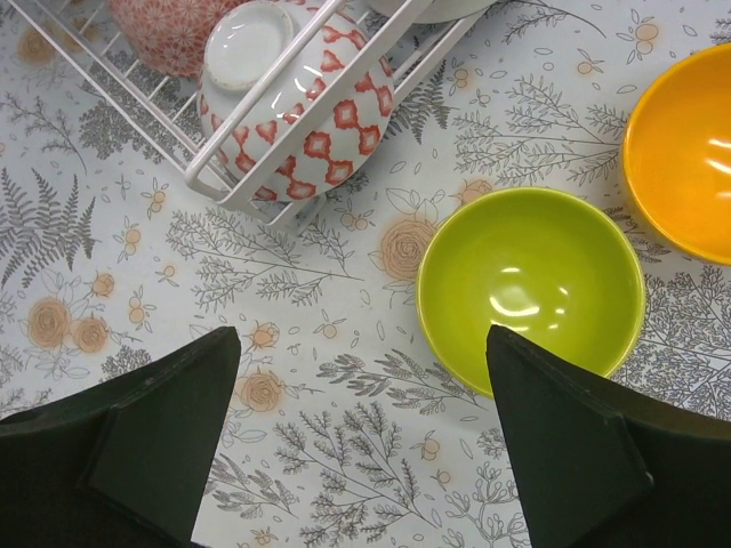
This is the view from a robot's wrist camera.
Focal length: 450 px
Q: Suppose the smooth lime-yellow bowl at (x=531, y=262) gets flicked horizontally so it crosses the whole picture before leaving. Does it go left or right?
A: Left
Q: Is the horizontal gap from the smooth lime-yellow bowl at (x=531, y=262) to the right edge bigger than half the image width?
A: No
Q: Imagine wiping the image blank with a sideways stroke beginning at the right border. Does the pink lattice-patterned bowl at (x=252, y=34) vanish ahead of the centre point?
A: No
